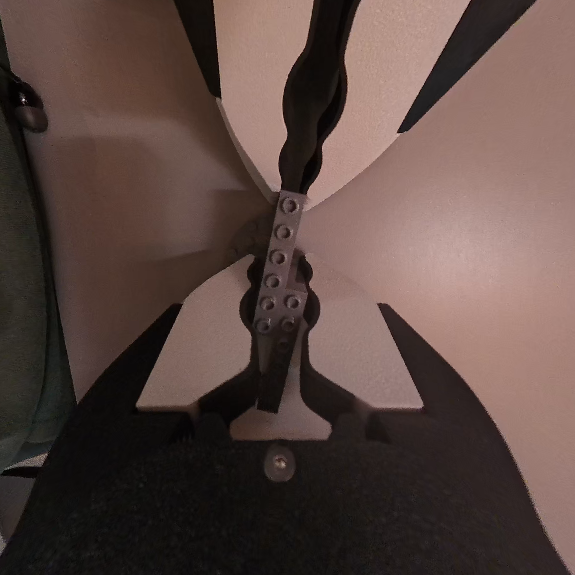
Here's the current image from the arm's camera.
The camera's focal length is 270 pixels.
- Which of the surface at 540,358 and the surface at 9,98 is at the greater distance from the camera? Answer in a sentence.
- Depth comparison of the surface at 540,358 and the surface at 9,98: the farther is the surface at 540,358.
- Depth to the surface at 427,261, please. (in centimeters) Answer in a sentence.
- From where the picture was taken, the surface at 427,261 is about 14.9 centimeters away.
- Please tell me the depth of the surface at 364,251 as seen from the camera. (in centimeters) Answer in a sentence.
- Relative to the camera, the surface at 364,251 sits at a depth of 14.8 centimeters.
